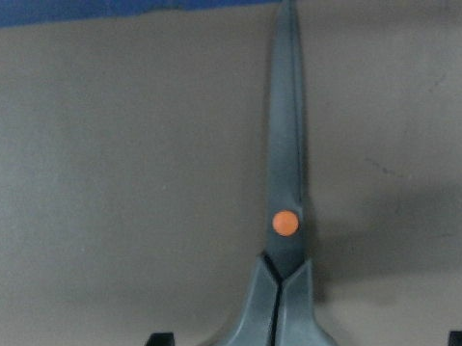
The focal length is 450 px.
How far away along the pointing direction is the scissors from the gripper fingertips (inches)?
1.2 inches
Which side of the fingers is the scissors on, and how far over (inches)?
Left 0.5 inches
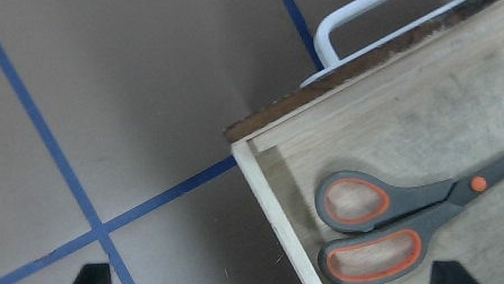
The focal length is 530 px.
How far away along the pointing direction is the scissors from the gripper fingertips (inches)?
6.2 inches
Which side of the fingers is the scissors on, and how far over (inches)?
Right 3.3 inches
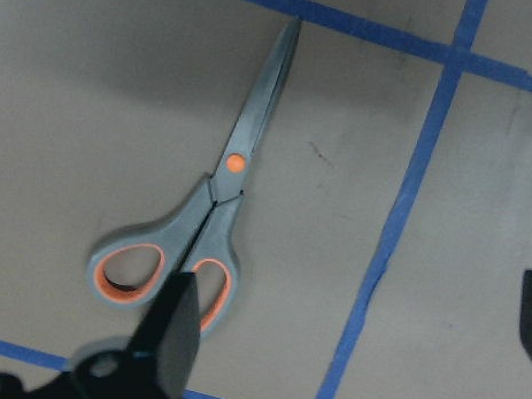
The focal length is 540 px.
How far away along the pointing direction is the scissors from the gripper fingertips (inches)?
4.9 inches
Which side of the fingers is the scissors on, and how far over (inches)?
Left 3.3 inches
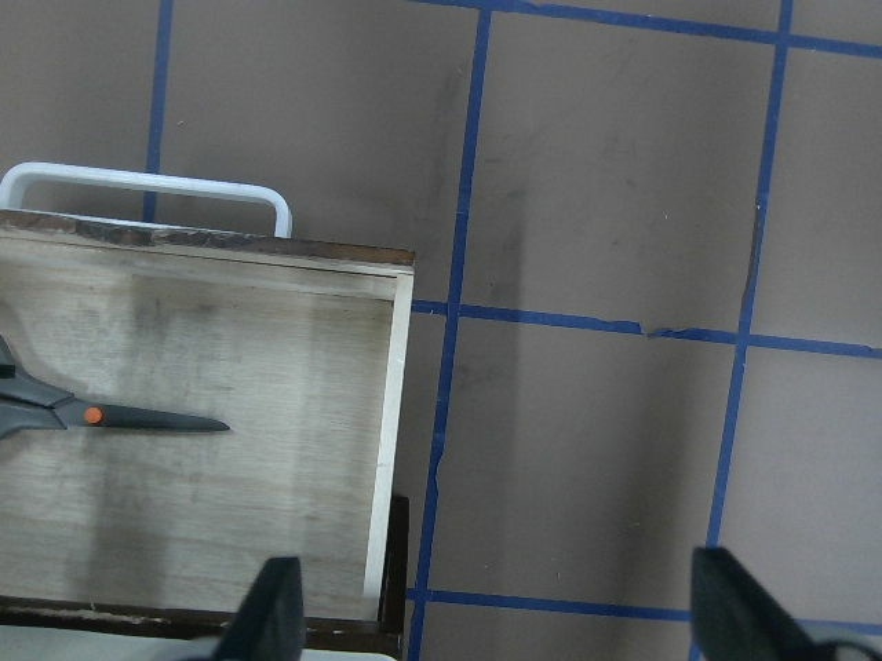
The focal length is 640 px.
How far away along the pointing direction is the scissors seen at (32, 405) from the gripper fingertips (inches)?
8.7 inches
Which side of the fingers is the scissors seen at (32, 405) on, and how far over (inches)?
Left 10.3 inches
